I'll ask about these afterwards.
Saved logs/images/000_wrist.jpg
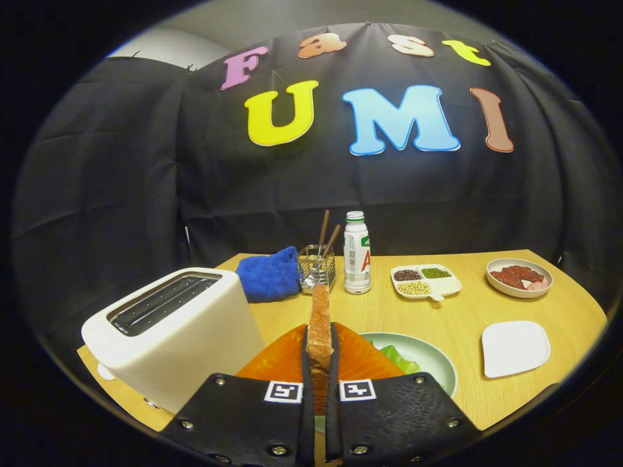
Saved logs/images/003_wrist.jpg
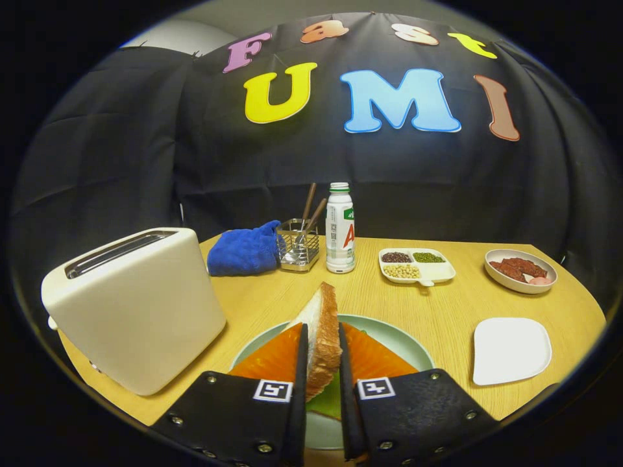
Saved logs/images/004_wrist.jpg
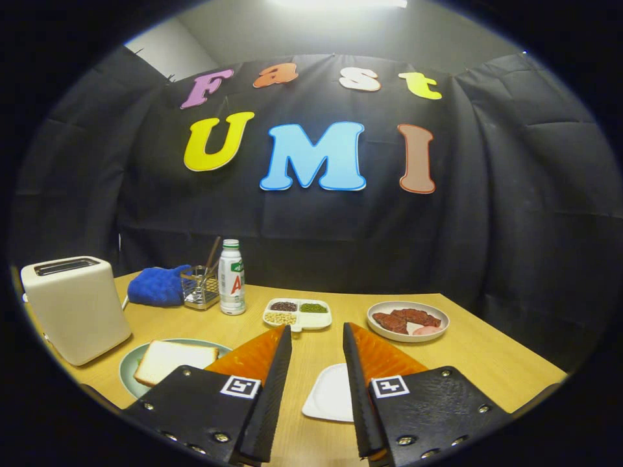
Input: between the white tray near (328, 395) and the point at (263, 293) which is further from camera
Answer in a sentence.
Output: Comparing how far the white tray near (328, 395) and the point at (263, 293) are from the camera, the farther is the point at (263, 293).
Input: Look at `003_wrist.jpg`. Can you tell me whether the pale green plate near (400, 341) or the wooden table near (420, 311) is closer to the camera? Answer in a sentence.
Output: Of the two, the pale green plate near (400, 341) and the wooden table near (420, 311), the one nearest the camera is the pale green plate.
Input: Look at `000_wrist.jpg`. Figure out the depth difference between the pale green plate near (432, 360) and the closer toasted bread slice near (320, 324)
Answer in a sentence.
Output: The distance from the camera to the pale green plate near (432, 360) minus the distance to the toasted bread slice near (320, 324) comes out to 0.088 m.
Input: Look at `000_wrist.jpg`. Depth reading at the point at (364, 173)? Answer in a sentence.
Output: The distance from the camera to the point at (364, 173) comes out to 0.624 m.
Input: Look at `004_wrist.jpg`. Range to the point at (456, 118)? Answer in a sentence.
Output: The point at (456, 118) lies at roughly 0.613 m from the camera.
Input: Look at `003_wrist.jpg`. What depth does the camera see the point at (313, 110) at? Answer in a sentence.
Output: Along the camera's viewing axis, the point at (313, 110) is 0.582 m out.
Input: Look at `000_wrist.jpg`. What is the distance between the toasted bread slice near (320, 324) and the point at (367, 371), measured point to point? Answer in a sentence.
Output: The distance from the toasted bread slice near (320, 324) to the point at (367, 371) is 0.054 m.
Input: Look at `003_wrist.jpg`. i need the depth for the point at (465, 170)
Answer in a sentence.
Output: The distance between the lens and the point at (465, 170) is 0.485 m.
